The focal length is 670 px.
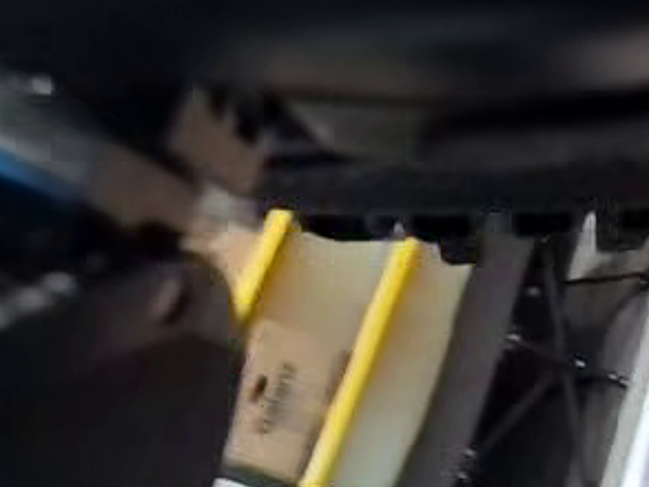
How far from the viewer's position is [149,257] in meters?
0.058

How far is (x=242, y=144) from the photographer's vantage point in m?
0.066

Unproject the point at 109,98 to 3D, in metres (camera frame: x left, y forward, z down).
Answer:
(0.017, 0.060, -0.011)

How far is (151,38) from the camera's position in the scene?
0.057 m

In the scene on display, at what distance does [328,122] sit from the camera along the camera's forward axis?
64 mm

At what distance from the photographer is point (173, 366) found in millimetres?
62

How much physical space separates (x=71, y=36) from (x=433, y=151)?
0.032 meters

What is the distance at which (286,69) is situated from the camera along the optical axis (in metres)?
0.058

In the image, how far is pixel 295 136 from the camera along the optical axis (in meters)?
0.067

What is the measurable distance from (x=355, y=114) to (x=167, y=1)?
17 millimetres

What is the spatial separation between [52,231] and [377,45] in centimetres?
2.9

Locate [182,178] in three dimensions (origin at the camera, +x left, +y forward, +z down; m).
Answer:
(0.012, 0.064, -0.005)

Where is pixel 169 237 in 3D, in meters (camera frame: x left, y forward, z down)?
(0.013, 0.062, 0.000)

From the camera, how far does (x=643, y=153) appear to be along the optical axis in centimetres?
6.3

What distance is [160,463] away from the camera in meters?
0.064

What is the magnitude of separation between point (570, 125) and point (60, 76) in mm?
43
